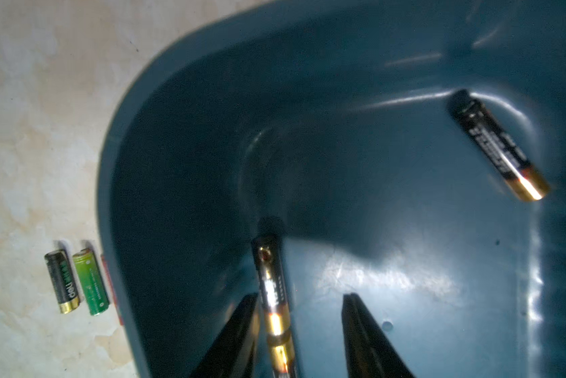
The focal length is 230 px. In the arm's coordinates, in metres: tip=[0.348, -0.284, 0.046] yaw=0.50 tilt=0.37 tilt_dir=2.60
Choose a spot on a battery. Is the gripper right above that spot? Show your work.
Battery: at (273, 288)
Going straight down, the gripper lands at: (315, 269)
Offset right in the picture ≈ -0.021 m
Offset up in the picture ≈ -0.008 m
Picture right, in the arm's axes = (cos(yaw), sin(yaw)) = (cos(0.50), sin(0.50)) = (0.878, 0.479)
Picture up, in the arm's axes = (-sin(yaw), cos(yaw)) = (-0.479, 0.878)
Move = offset right × picture right + offset up × picture up = -0.021 × (0.878, 0.479) + (-0.008) × (-0.479, 0.878) = (-0.015, -0.017) m
Target = tip + move = (0.348, -0.284) + (-0.015, -0.017) = (0.333, -0.301) m
Length of the move = √((-0.015)² + (-0.017)²) = 0.023 m
Lined up (within 0.02 m)? 0.023 ≥ 0.02, so no
